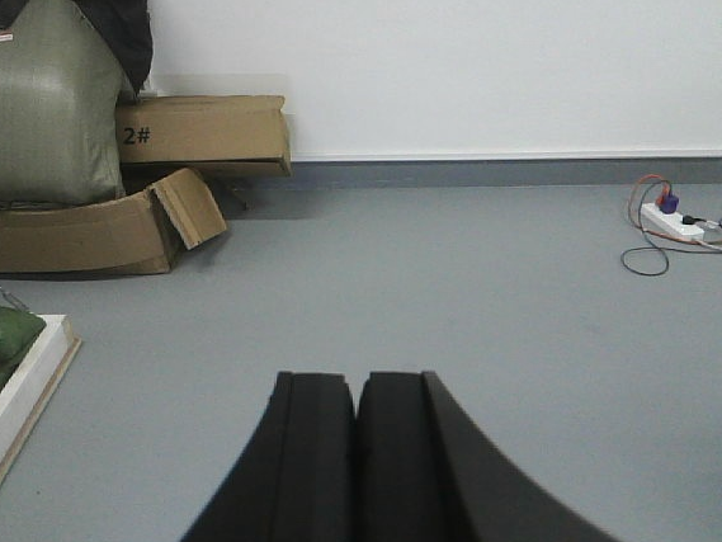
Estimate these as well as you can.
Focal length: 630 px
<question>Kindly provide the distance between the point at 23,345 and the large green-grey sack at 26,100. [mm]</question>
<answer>636 mm</answer>
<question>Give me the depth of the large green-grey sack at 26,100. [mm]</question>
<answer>1583 mm</answer>
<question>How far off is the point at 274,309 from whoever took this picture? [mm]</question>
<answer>1686 mm</answer>
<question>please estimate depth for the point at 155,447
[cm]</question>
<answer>129.7 cm</answer>
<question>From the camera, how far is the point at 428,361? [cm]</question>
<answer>150.8 cm</answer>
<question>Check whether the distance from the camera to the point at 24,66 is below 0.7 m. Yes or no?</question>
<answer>No</answer>
